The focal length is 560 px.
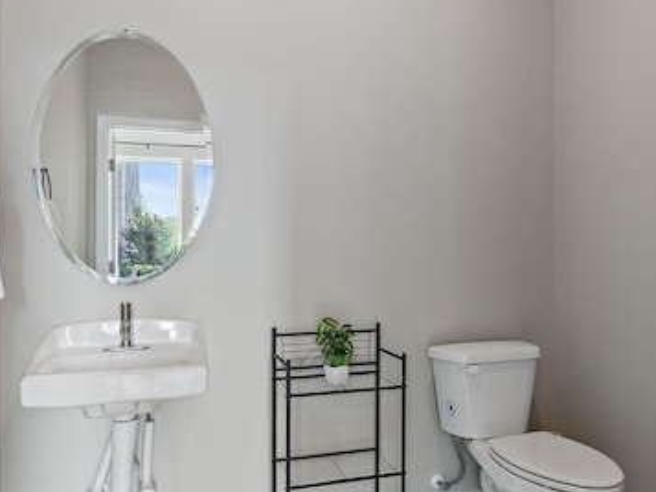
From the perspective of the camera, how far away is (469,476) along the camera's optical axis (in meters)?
2.33

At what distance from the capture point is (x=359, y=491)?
7.19 ft

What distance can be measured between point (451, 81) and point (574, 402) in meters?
1.48

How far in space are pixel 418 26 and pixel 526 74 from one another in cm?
55

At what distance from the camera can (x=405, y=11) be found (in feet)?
7.62

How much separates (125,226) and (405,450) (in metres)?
1.33

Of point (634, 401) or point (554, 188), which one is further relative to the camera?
point (554, 188)

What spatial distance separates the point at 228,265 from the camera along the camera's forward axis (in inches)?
81.2

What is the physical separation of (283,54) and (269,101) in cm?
19

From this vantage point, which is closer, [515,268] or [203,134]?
[203,134]

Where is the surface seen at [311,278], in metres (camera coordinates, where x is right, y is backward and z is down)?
(-0.06, -2.16, 0.13)

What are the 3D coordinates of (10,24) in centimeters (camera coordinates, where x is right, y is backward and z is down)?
(-102, -189, -71)

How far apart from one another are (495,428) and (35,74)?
6.76 ft

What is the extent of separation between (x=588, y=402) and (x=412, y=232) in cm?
103

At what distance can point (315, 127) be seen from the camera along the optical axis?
7.13 ft

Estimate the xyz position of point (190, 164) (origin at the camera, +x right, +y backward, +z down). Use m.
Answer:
(-0.49, -2.03, -0.29)

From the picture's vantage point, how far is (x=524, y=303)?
96.3 inches

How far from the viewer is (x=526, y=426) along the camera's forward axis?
218 cm

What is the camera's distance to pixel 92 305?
1.92m

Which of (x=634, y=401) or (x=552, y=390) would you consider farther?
(x=552, y=390)

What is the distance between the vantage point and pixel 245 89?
82.6 inches
